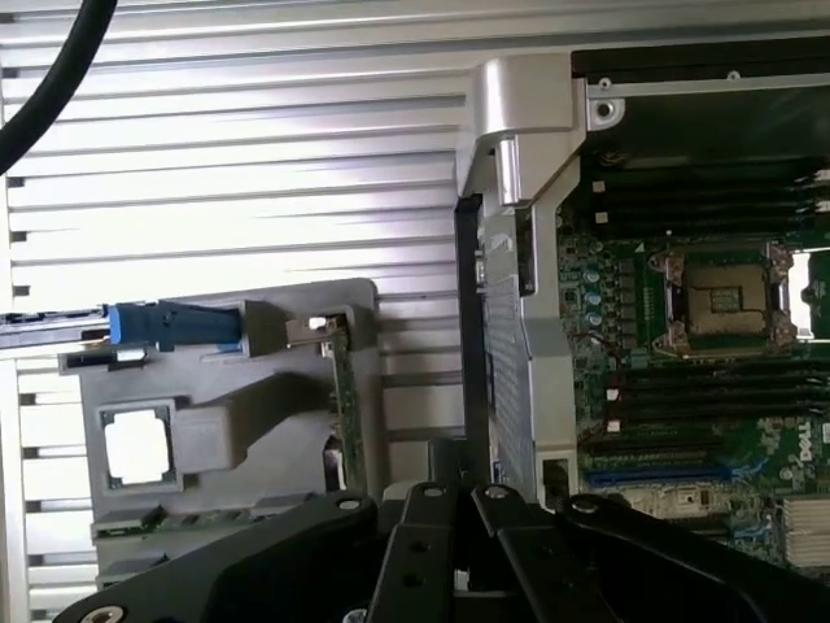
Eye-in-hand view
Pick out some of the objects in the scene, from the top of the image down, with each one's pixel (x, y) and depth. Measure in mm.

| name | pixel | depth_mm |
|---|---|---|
| green motherboard | [695, 319] | 341 |
| blue handled tool | [164, 325] | 238 |

